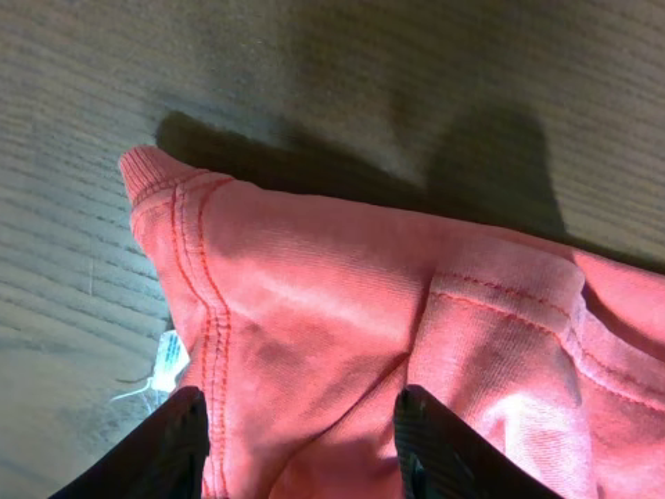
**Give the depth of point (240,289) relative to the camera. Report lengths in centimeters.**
12 cm

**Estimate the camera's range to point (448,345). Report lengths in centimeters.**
12 cm

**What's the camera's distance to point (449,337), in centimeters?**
12 cm

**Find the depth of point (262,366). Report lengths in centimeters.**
13 cm

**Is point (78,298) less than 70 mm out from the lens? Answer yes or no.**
no

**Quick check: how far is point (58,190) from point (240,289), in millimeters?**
75 mm

